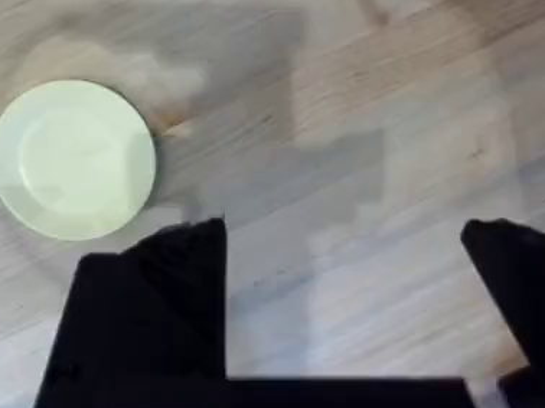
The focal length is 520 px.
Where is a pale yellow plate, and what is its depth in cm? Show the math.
Location: (72, 143)
Endpoints: (72, 81), (72, 240)
Span in the image = 240 − 81 = 159 px
Physical span ≈ 11.5 cm
Depth = focal length × physical span ÷ span in the image = 520 × 11.5 ÷ 159 = 37.6 cm
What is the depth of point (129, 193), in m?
0.38
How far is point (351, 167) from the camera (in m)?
0.41
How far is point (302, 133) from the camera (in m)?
0.40
